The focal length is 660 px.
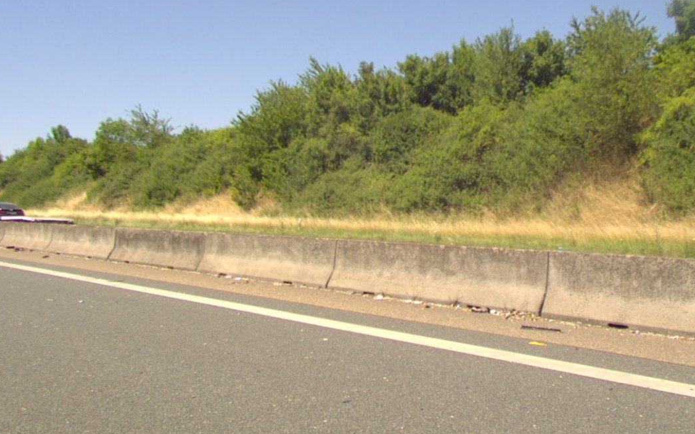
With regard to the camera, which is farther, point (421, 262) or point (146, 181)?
point (146, 181)

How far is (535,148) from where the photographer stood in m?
34.5

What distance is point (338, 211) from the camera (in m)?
40.5

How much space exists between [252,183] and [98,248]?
32.3m

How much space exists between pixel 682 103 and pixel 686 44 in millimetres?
7746

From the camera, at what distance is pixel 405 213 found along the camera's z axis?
124ft

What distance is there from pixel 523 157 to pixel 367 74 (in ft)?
79.7

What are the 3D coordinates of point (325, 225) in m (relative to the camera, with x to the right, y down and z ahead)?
(-1.19, 0.45, 37.40)

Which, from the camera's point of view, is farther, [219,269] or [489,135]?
[489,135]

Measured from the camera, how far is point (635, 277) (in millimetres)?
7197

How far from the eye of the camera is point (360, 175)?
43.9 metres

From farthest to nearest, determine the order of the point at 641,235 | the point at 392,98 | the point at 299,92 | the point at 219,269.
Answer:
the point at 299,92, the point at 392,98, the point at 641,235, the point at 219,269

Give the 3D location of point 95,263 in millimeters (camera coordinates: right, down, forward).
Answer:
(-5791, 1047, 16028)

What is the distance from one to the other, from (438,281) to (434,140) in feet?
108

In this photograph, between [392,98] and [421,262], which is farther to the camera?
[392,98]

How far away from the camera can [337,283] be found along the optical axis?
10.6 m

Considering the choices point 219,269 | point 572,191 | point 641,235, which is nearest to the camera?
point 219,269

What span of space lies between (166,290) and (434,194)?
26246mm

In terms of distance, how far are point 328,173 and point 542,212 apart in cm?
1721

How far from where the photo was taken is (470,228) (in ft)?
99.3

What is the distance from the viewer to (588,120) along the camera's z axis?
102 ft

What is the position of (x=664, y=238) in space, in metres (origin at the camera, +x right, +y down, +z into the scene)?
(12.10, 0.81, 24.18)

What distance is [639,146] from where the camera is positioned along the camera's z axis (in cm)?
3304
